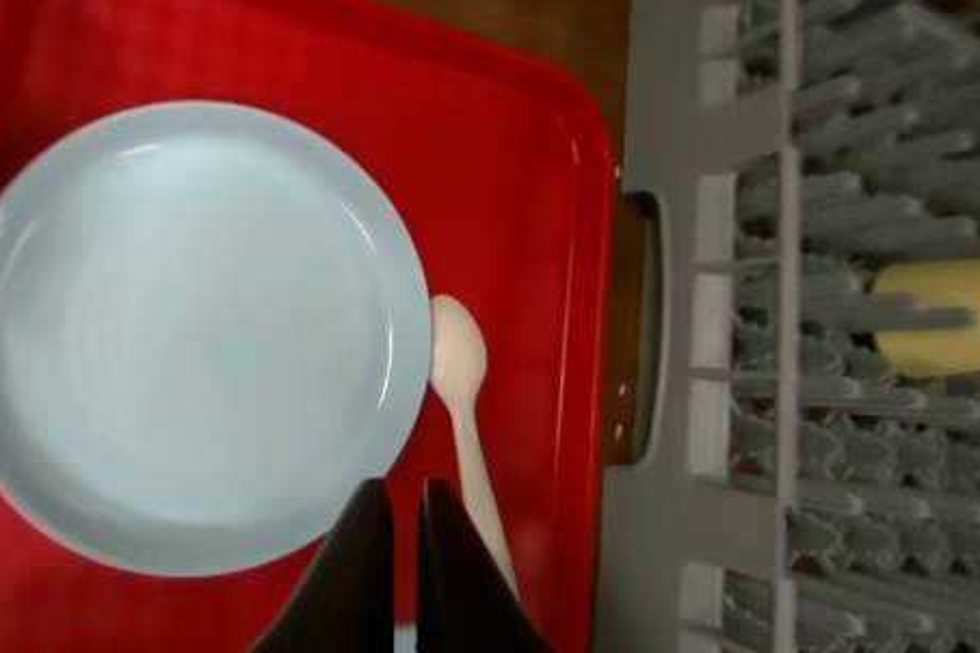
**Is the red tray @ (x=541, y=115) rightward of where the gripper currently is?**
yes

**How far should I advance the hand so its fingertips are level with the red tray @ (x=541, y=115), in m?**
0.31

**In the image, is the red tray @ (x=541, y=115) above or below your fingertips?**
above

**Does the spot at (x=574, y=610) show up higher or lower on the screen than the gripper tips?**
lower

